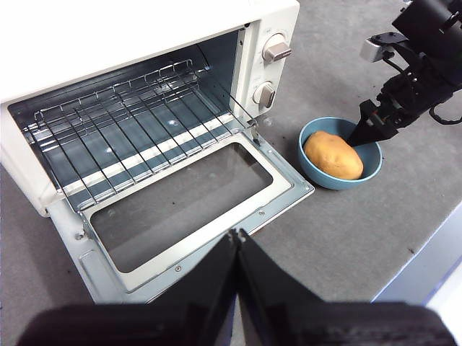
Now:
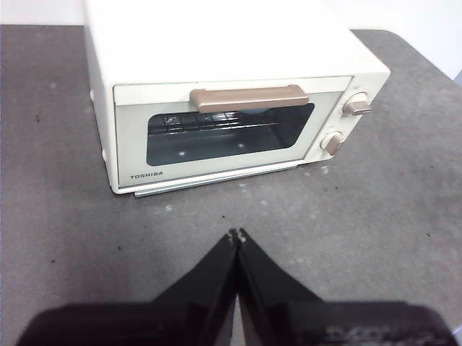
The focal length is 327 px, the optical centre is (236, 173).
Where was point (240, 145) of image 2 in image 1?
[171, 122]
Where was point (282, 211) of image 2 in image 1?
[233, 179]
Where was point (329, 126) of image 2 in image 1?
[256, 78]
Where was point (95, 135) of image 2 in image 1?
hidden
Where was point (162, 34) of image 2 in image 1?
[26, 30]
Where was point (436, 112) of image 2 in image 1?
[369, 28]
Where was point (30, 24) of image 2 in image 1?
out of view
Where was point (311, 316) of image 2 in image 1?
on the gripper
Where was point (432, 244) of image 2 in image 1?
[387, 167]
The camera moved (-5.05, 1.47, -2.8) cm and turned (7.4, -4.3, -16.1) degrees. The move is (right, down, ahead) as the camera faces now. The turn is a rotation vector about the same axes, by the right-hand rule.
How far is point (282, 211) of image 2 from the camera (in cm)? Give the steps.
In image 1: (233, 179)
Lens distortion: small
Corrected for the turn = (233, 179) rotated by (-7.4, 4.3, 16.1) degrees = (250, 223)
Parallax in x = 250 − 282 = -32 px
Pixels from centre = 250 − 236 = 14 px
Depth = (focal length × move right − pixels from centre × move ahead) ÷ parallax = (327 × (-5.05) − 14 × (-2.8)) ÷ (-32) = (-1651.35 − (-39.2)) ÷ (-32) = -1612.15 ÷ (-32) = 50.4 cm
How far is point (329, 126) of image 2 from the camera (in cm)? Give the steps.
In image 1: (256, 78)
Lens distortion: small
Corrected for the turn = (256, 78) rotated by (-7.4, 4.3, 16.1) degrees = (299, 134)
Parallax in x = 299 − 329 = -30 px
Pixels from centre = 299 − 236 = 63 px
Depth = (focal length × move right − pixels from centre × move ahead) ÷ parallax = (327 × (-5.05) − 63 × (-2.8)) ÷ (-30) = (-1651.35 − (-176.4)) ÷ (-30) = -1474.95 ÷ (-30) = 49.2 cm
